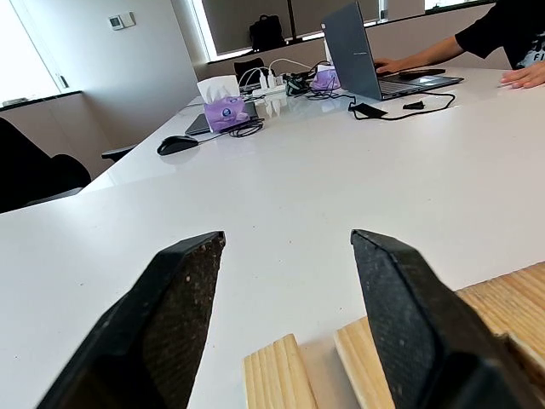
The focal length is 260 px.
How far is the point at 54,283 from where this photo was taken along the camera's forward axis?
305 millimetres

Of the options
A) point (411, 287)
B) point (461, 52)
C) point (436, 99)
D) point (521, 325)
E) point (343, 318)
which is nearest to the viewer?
point (411, 287)

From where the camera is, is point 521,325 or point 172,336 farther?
point 521,325

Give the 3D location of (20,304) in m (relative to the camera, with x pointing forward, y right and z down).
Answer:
(0.282, -0.286, 0.092)

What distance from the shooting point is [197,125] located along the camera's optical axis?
3.276ft

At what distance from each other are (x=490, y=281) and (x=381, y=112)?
22.82 inches

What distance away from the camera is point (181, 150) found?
2.494ft

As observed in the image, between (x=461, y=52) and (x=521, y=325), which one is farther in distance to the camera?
(x=461, y=52)

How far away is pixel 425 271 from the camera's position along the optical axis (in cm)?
6.4

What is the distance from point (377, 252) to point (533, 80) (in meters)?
0.798

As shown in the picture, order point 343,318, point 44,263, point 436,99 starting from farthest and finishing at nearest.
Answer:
1. point 436,99
2. point 44,263
3. point 343,318

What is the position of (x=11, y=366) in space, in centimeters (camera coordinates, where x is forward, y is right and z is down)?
(21.2, -22.7, 12.4)

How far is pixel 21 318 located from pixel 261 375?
0.919ft

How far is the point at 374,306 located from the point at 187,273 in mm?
56

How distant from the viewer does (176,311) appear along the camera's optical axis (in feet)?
0.210

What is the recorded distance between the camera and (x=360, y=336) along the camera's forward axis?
158 mm

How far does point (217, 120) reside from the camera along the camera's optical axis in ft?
2.547

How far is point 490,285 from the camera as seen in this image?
16.2 cm

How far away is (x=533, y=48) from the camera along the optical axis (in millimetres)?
821

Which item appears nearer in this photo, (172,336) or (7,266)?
(172,336)

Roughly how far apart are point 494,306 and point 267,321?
15.0cm

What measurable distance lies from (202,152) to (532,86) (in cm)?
81.3

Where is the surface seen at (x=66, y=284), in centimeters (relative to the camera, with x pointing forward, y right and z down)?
(30.1, -24.9, 7.4)
